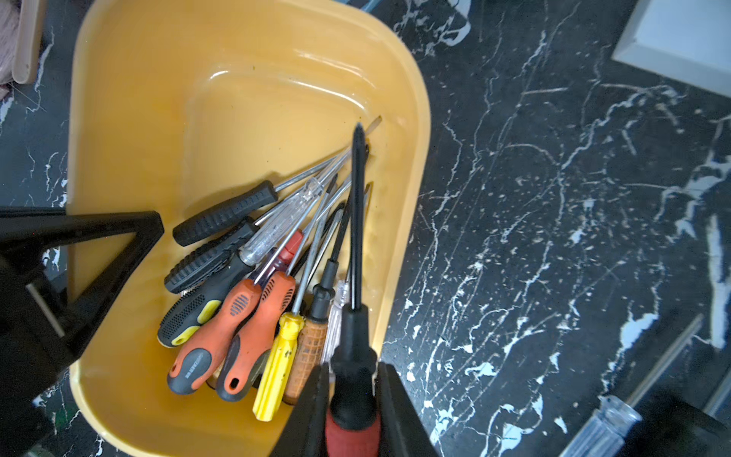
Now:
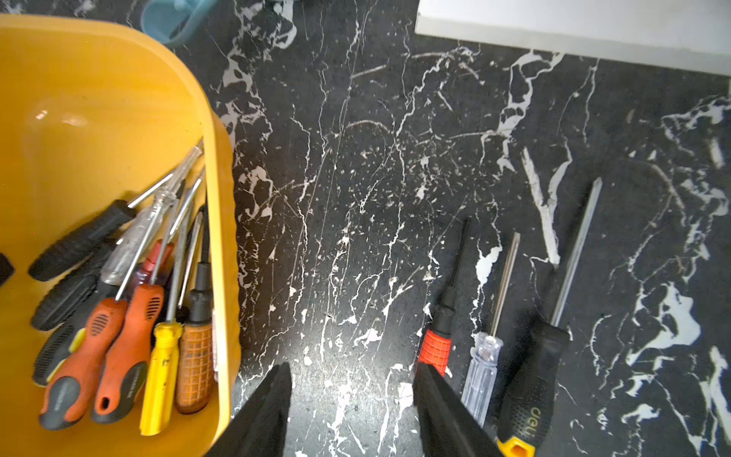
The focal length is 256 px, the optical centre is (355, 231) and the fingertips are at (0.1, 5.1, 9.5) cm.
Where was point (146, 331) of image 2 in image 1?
[276, 319]
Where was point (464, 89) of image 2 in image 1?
[656, 134]
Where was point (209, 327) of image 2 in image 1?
[326, 326]
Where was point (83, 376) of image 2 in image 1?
[215, 351]
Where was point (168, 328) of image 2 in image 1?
[295, 321]
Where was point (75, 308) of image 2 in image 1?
[204, 278]
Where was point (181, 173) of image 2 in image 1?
[336, 167]
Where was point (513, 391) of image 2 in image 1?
out of view
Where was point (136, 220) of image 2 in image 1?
[280, 204]
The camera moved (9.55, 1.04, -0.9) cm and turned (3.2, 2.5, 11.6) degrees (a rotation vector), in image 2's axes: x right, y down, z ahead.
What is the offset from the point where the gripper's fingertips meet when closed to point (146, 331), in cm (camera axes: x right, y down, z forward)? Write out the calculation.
Same point in image 1: (276, 319)
Lens distortion: small
Corrected for the turn = (276, 319) rotated by (-3.2, -2.5, -11.6) degrees = (283, 352)
Shift in x = 283 - 146 = 137 px
Pixels from centre = 283 - 355 = -72 px
Depth = (focal length * move right - pixels from centre * move ahead) / shift = (256 * 9.55 - (-72) * (-0.9)) / 137 = (2444.8 - 64.8) / 137 = 2380 / 137 = 17.4 cm
Right of the camera ~ -14.2 cm
Down from the camera ~ 6.3 cm
From the fingertips = (right, down, depth) - fingertips = (-14.2, 6.3, 17.4) - (0.1, 5.1, 9.5) = (-14.3, 1.2, 7.9) cm
Would closing now pinch that exact spot? no
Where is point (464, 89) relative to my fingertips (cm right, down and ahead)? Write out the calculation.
Same point in image 1: (656, 134)
Lens distortion: small
Corrected for the turn = (656, 134) rotated by (-3.2, -2.5, -11.6) degrees = (602, 101)
Shift in x = 602 - 464 = 138 px
Pixels from centre = 602 - 355 = 247 px
Depth = (focal length * move right - pixels from centre * move ahead) / shift = (256 * 9.55 - 247 * (-0.9)) / 138 = (2444.8 - (-222.3)) / 138 = 2667.1 / 138 = 19.3 cm
Right of the camera ~ 8.2 cm
Down from the camera ~ -10.0 cm
From the fingertips = (right, down, depth) - fingertips = (8.2, -10.0, 19.3) - (0.1, 5.1, 9.5) = (8.1, -15.1, 9.8) cm
Would closing now pinch that exact spot? no
